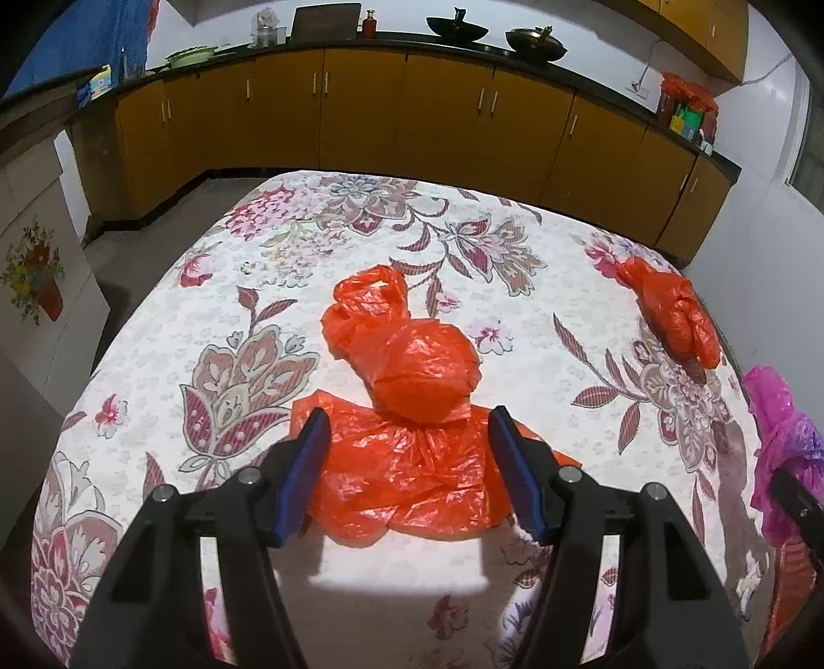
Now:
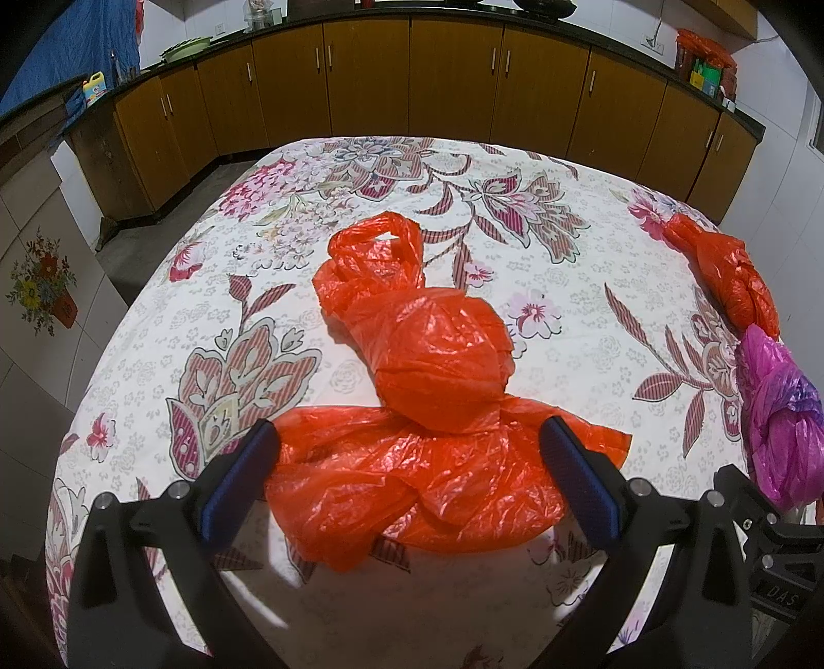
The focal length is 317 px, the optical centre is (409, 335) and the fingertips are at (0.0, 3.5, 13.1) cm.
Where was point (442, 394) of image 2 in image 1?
[423, 394]
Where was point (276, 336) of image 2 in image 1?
[281, 340]
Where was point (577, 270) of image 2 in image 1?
[530, 302]
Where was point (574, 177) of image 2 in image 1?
[538, 222]
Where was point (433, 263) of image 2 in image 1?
[411, 291]
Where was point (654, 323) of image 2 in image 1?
[595, 347]
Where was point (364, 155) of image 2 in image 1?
[356, 192]
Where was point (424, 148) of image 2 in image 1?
[409, 190]
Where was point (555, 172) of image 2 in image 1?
[521, 217]
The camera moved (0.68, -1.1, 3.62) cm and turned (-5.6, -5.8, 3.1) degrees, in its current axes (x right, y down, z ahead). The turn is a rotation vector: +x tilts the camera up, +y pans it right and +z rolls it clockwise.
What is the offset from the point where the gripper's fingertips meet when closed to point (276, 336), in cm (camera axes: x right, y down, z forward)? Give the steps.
Match in image 1: (281, 340)
Lens distortion: small
With the camera's turn undone = (281, 340) rotated by (5.6, 5.8, -3.1) degrees = (316, 315)
Shift in x = 316 − 276 = 40 px
Pixels from centre = 316 − 409 = -93 px
Depth = (focal length × move right − pixels from centre × move ahead) / shift = (317 × 0.68 − (-93) × 3.62) / 40 = (215.56 − (-336.66)) / 40 = 552.22 / 40 = 13.8 cm
Right of the camera ≈ -6.2 cm
Down from the camera ≈ 0.0 cm
Offset = (right, down, depth) − fingertips = (-6.2, 0.0, 13.8) − (0.0, 3.5, 13.1) = (-6.2, -3.5, 0.7) cm
If I closed now, would that point be between the fingertips? no
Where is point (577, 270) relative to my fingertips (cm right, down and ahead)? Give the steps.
Match in image 1: (530, 302)
Lens distortion: too large to triangulate
Estimated depth ≈ 16.4 cm
Right of the camera ≈ 9.8 cm
Down from the camera ≈ -3.8 cm
Offset = (right, down, depth) − fingertips = (9.8, -3.8, 16.4) − (0.0, 3.5, 13.1) = (9.8, -7.3, 3.3) cm
If I closed now, would that point be between the fingertips? no
